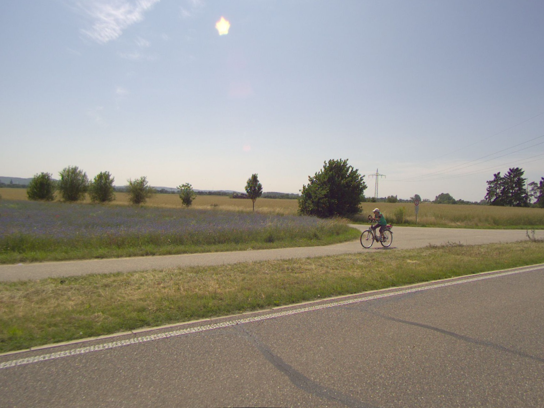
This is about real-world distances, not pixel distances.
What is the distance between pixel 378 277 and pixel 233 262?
3.50 meters

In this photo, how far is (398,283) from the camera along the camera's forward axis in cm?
685

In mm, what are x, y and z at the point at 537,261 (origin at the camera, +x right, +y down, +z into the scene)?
(7686, 1601, 10171)

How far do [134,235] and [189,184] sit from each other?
115 ft

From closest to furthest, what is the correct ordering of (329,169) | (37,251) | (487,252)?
(37,251) → (487,252) → (329,169)

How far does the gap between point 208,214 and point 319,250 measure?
16069mm

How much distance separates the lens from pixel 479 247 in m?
13.3

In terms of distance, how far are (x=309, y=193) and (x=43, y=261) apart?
3347 cm

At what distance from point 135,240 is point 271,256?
5.00 meters

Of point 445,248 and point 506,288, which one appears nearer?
point 506,288

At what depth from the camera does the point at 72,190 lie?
5240 centimetres

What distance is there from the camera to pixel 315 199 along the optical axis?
36.5 metres

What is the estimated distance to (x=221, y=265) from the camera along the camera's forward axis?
7941 mm

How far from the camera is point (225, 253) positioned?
10535 mm

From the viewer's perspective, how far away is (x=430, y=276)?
24.7 feet

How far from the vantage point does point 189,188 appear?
1830 inches

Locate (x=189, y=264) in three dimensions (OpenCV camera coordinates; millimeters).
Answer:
(-1987, 1401, 7917)

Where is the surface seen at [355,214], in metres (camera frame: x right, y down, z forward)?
(8.88, 1.03, 36.47)

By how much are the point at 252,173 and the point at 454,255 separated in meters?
33.1

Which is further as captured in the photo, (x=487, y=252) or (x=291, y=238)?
(x=291, y=238)

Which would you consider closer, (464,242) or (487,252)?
(487,252)

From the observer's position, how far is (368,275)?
7.10m

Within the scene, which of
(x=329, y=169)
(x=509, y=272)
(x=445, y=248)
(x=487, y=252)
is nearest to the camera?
(x=509, y=272)
